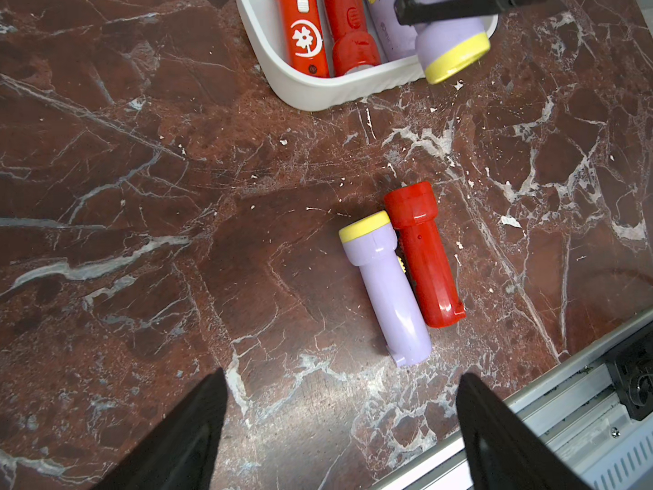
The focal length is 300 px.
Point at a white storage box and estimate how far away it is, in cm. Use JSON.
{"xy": [307, 92], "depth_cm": 24.7}
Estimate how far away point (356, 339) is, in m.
0.271
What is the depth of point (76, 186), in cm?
23.2
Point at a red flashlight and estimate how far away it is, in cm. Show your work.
Location: (410, 204)
Endpoints: (405, 187), (447, 325)
Apparent size = sqrt((447 - 405)^2 + (325 - 187)^2) = 144 px
True size ≈ 12.0 cm
Distance from the camera = focal length * true size / apparent size = 300 * 12.0 / 144 = 25.0 cm
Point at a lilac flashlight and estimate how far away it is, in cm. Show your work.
Location: (368, 237)
Endpoints: (360, 220), (420, 361)
Apparent size = sqrt((420 - 360)^2 + (361 - 220)^2) = 153 px
True size ≈ 11.9 cm
Distance from the camera = focal length * true size / apparent size = 300 * 11.9 / 153 = 23.3 cm
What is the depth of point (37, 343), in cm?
21.0
